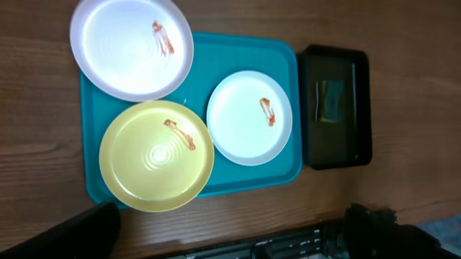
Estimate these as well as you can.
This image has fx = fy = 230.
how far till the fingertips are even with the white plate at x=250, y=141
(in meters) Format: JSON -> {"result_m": 0.352}
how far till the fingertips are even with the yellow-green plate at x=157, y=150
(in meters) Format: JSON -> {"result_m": 0.281}
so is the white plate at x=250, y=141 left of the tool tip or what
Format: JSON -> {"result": false}
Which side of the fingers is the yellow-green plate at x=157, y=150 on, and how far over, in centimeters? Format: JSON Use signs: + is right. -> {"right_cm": -12.9}
